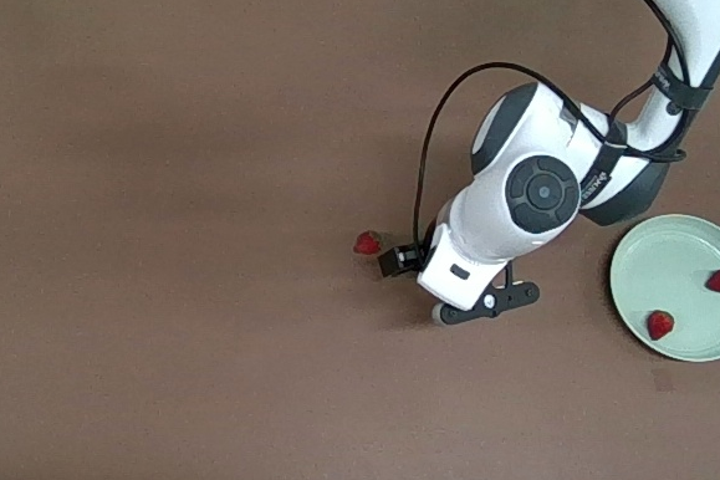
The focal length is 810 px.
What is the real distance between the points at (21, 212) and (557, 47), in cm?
80.6
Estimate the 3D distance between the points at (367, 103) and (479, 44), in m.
0.19
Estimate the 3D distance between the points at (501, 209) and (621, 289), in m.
0.44
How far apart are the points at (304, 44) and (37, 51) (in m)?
0.39
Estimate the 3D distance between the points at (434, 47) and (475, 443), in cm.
56.3
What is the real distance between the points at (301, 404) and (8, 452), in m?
0.37
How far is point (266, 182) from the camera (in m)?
1.13
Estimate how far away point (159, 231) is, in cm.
110.6
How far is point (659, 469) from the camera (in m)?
1.00
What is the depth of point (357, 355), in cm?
105.2
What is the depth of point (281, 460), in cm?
101.1
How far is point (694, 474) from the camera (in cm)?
100.5
